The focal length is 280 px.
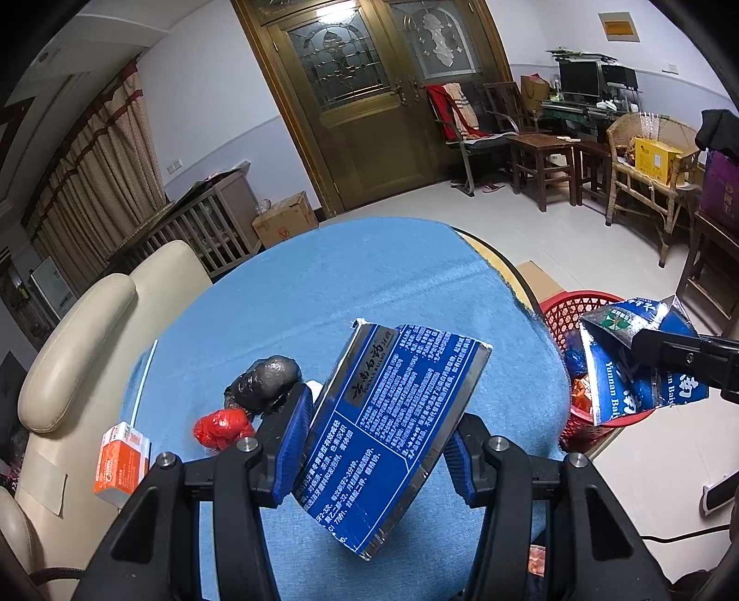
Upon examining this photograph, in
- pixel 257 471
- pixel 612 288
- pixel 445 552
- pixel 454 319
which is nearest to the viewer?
pixel 257 471

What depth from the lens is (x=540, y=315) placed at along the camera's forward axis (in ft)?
1.003

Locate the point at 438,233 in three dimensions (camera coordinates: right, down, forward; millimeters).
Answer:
(138, -165, 537)

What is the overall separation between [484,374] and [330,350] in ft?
0.695

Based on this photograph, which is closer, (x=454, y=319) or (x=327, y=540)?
(x=327, y=540)

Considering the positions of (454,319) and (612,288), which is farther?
(612,288)

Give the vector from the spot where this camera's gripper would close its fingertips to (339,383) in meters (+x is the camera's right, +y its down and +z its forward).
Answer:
(-0.012, -0.007, -0.016)

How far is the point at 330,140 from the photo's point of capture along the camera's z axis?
219.4 centimetres

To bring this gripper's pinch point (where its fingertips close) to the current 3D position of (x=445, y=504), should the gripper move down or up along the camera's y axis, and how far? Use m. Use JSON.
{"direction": "down", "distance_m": 0.129}

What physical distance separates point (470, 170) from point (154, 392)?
7.553ft

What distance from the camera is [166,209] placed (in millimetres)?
1739

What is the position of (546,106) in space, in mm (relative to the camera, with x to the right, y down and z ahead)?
(1548, -1835, 1582)

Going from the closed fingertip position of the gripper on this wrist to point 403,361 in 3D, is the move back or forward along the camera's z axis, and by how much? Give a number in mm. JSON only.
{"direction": "back", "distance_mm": 28}

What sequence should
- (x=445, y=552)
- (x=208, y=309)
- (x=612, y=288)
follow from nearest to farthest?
(x=445, y=552) → (x=208, y=309) → (x=612, y=288)

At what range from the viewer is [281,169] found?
226.8 cm

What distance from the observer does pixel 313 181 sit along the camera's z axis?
7.803ft

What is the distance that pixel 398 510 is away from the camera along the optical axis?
0.260 feet

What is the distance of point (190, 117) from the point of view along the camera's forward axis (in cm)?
173.3

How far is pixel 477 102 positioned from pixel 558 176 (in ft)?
3.432

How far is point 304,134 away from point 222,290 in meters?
2.080

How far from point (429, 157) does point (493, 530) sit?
2.866m

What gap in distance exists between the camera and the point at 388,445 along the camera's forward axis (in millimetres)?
91

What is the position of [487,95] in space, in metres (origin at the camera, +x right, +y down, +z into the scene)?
(1.098, -2.057, 1.859)

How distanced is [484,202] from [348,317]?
76.77 inches

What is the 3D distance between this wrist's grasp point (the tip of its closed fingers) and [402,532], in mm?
169

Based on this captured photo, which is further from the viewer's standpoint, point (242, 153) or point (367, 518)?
point (242, 153)

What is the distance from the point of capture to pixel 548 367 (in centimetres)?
26.0
